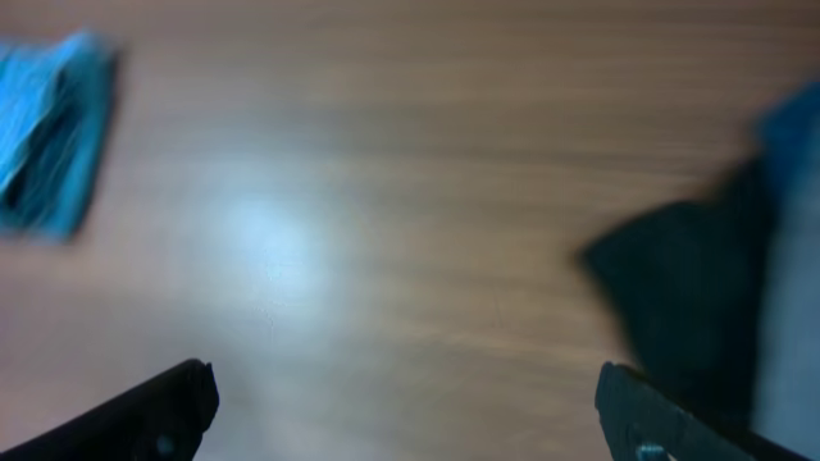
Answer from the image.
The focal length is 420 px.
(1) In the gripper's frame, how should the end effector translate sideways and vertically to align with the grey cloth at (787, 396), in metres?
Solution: 0.231m to the right, then 0.125m down
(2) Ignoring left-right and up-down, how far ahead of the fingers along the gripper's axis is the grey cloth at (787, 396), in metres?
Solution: ~0.116m
